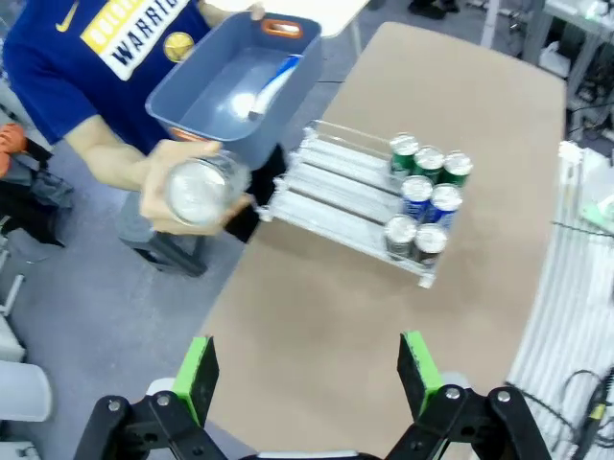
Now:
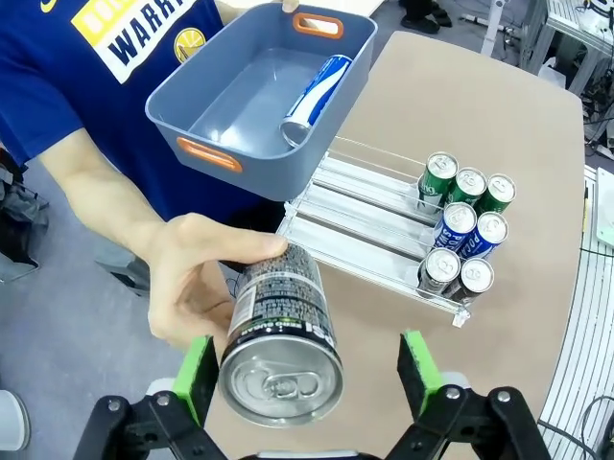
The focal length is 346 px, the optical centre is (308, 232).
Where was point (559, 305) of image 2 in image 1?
[525, 273]
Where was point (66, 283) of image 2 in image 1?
[90, 261]
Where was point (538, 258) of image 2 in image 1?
[506, 228]
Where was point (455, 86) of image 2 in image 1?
[436, 72]
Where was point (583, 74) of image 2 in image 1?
[584, 58]
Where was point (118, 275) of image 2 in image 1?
[140, 250]
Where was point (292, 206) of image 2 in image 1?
[283, 182]
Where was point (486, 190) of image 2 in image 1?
[443, 164]
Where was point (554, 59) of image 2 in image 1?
[556, 44]
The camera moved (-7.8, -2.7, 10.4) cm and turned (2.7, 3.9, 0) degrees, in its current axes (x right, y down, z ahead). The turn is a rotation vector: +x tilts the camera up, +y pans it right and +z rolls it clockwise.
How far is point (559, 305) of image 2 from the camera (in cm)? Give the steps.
Same point in image 1: (525, 273)
Lens distortion: too large to triangulate
Depth by eye ≈ 52.9 cm
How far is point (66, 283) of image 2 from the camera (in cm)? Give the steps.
Same point in image 1: (90, 261)
Lens distortion: too large to triangulate
Depth by eye ≈ 165.8 cm
